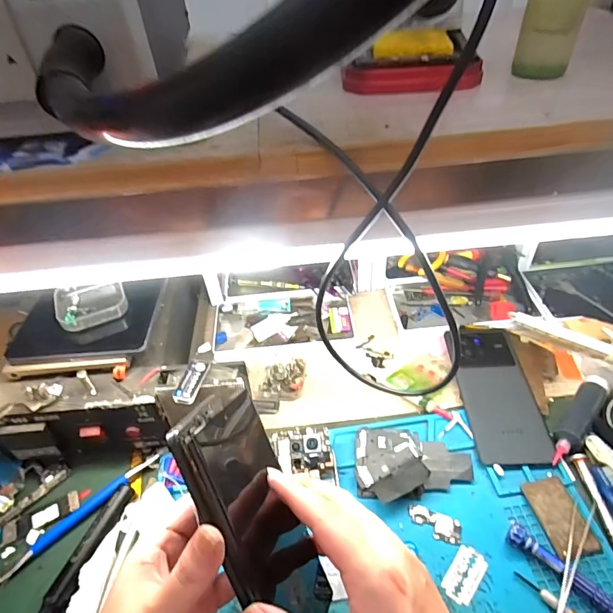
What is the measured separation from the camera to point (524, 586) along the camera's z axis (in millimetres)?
330

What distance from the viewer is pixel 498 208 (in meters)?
0.290

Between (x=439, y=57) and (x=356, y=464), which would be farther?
(x=356, y=464)

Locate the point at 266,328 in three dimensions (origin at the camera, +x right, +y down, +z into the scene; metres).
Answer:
(-0.052, 0.028, 0.552)

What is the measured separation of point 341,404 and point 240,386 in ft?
0.446

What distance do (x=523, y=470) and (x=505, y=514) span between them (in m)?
0.047

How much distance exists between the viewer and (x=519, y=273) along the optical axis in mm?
559

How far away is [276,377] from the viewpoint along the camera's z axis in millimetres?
477

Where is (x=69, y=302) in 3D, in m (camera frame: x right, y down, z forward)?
(-0.244, -0.004, 0.439)

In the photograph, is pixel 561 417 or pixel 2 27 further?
pixel 561 417

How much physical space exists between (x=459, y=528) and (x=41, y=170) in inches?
16.01

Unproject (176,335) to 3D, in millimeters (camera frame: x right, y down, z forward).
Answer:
(-143, 32, 469)

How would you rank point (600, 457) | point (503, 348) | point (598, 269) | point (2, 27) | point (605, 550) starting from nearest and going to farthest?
point (2, 27)
point (605, 550)
point (600, 457)
point (503, 348)
point (598, 269)

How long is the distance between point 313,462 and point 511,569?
17.9 cm

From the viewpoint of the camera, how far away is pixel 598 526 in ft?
1.172

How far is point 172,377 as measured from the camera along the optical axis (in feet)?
1.331

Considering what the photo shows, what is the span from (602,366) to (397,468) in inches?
10.27

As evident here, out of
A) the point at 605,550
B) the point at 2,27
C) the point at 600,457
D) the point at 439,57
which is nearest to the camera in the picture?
the point at 2,27

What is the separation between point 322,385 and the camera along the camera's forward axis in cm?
49.0

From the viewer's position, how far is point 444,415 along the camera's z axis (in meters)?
0.437

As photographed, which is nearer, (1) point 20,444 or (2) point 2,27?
(2) point 2,27

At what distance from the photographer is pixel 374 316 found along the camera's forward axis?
55.1cm

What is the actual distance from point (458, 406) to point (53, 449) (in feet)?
1.331
